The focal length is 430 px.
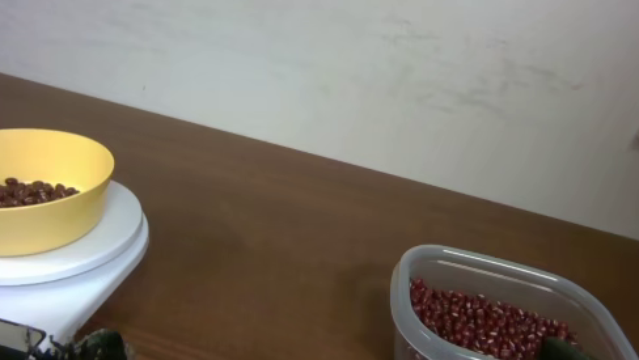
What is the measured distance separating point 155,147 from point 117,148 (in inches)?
1.77

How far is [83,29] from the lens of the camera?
626mm

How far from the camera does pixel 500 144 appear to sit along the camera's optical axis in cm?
58.5

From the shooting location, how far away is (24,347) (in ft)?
0.811

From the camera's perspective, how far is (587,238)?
572 millimetres

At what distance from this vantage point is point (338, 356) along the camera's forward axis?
1.020 feet

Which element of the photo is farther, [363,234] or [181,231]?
[363,234]

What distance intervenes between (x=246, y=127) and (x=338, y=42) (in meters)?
0.183

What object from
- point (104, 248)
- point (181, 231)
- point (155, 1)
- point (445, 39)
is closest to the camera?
point (104, 248)

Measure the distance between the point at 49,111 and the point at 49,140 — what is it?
0.950ft

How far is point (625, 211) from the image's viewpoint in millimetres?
591

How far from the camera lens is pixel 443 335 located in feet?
0.968

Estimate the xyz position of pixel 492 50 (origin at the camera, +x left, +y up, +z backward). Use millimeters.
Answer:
(-222, 165, -541)

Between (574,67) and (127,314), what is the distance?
567 millimetres

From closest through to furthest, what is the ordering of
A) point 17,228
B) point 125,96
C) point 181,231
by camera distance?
point 17,228 < point 181,231 < point 125,96

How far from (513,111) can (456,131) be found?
7.8 centimetres

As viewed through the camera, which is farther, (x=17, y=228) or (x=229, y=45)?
(x=229, y=45)

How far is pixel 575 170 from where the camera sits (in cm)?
58.2

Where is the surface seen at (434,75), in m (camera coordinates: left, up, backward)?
(-0.153, 0.139, -0.566)

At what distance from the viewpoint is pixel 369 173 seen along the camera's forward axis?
2.041 feet

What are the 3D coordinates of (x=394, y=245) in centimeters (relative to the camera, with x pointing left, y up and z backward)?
(-8.3, -7.2, -46.2)

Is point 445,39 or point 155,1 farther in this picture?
point 155,1

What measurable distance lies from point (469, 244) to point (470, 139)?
0.166m
